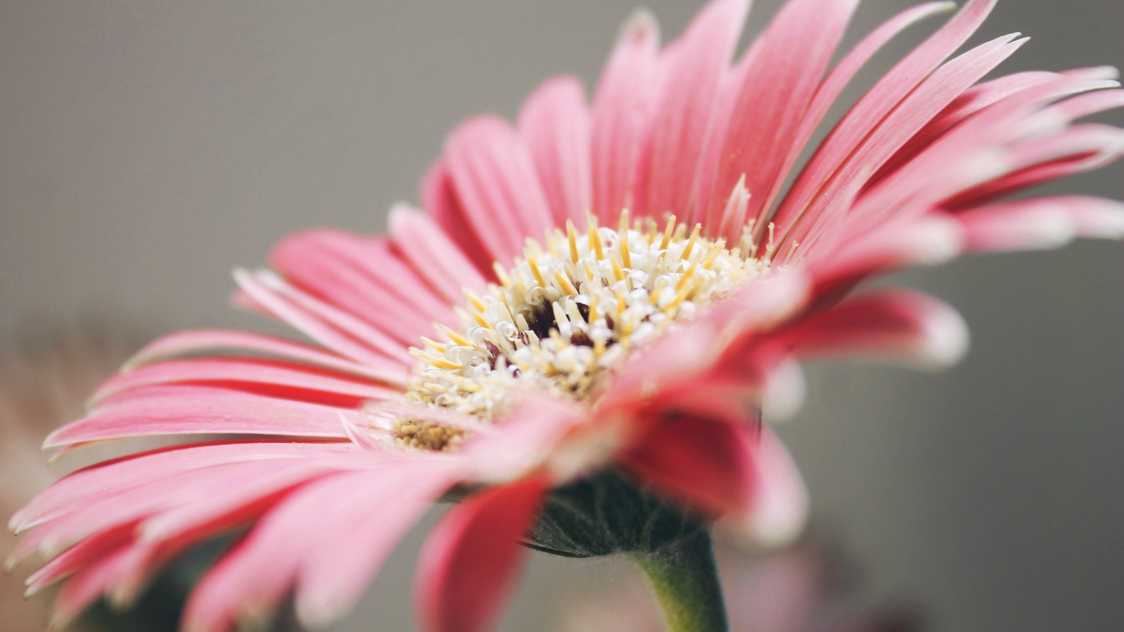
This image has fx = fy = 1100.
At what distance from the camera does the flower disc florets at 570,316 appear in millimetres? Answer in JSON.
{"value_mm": 94}
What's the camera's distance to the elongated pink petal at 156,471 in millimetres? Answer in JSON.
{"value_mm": 79}
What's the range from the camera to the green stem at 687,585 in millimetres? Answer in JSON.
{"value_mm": 82}
